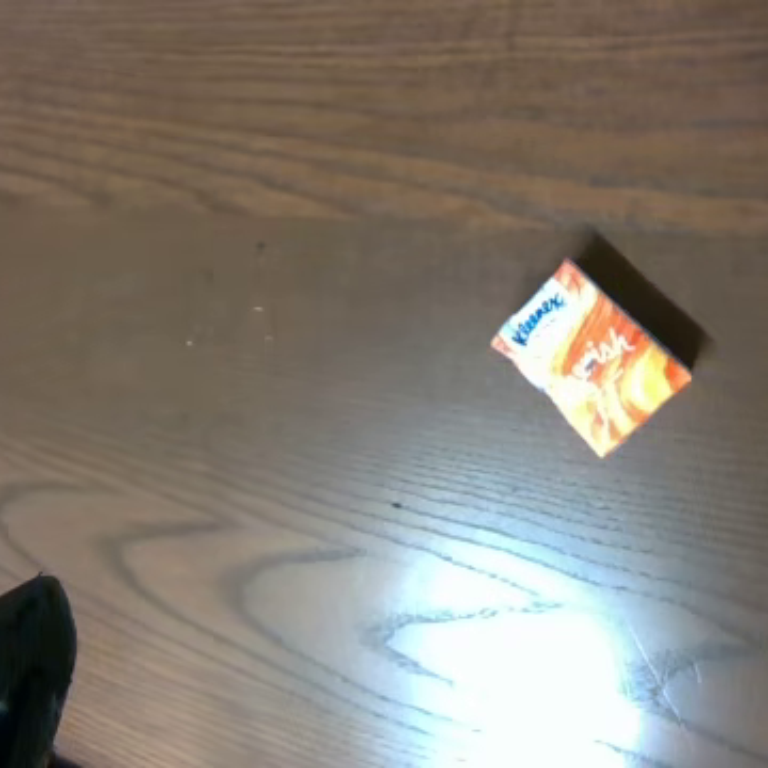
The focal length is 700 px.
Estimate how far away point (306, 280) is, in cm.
38.0
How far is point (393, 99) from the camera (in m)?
0.354
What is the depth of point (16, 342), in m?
0.467
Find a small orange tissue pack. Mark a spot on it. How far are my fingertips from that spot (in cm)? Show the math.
Where the fingertips would meet: at (410, 635), depth ~ 9.5 cm
Small orange tissue pack: at (577, 344), depth ~ 29.5 cm
Forward = object depth - fingertip depth = 29.5 - 9.5 = 20.0 cm
Right of the fingertips ~ 7.1 cm
Down from the fingertips ~ -5.0 cm
Total distance = sqrt(forward**2 + right**2 + down**2) = sqrt(20.0**2 + 7.1**2 + (-5.0)**2) = 21.8 cm
